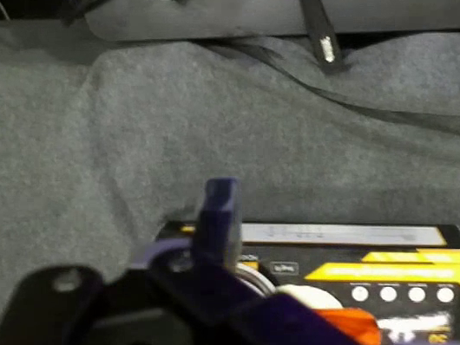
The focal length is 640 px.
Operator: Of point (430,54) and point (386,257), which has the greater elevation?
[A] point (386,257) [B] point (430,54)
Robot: [A] point (386,257)
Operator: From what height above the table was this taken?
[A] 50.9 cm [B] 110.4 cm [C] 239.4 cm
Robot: [A] 50.9 cm
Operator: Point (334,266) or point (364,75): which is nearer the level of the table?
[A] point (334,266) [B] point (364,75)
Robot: [B] point (364,75)
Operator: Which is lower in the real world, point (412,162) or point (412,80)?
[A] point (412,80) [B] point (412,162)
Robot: [B] point (412,162)
